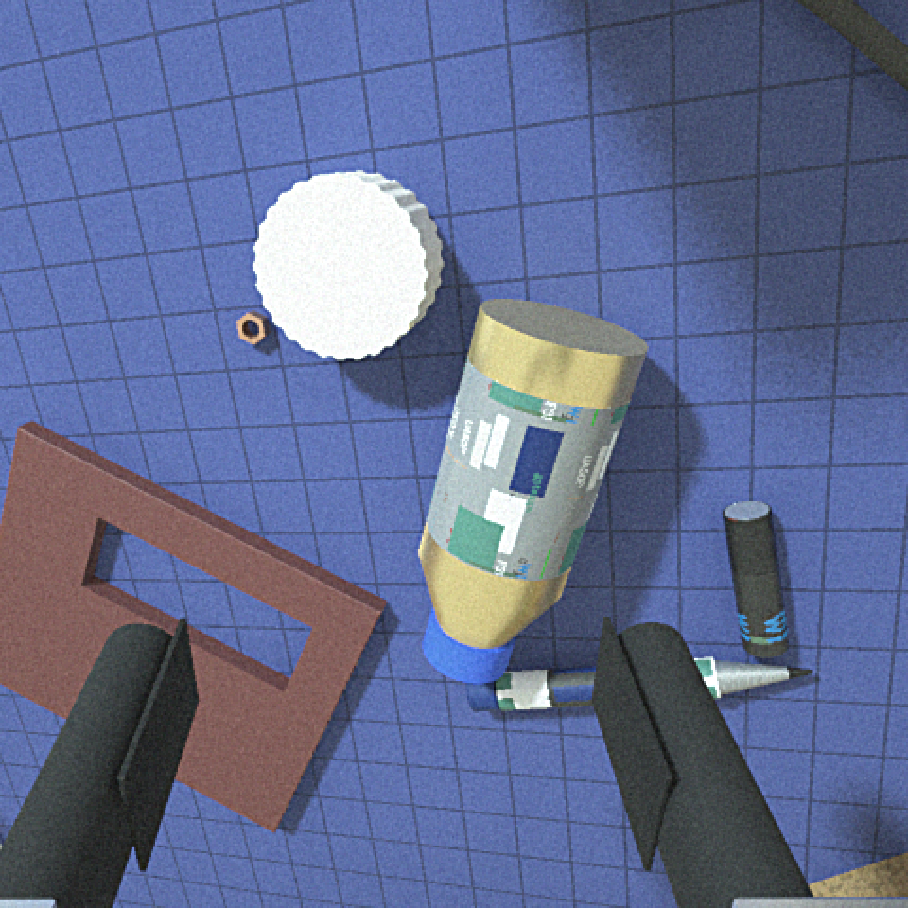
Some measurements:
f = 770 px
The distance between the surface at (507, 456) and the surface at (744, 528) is 8 centimeters.
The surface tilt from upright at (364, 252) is 90 deg.
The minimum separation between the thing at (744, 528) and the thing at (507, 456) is 4 centimeters.
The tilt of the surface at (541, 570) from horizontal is 38 deg.
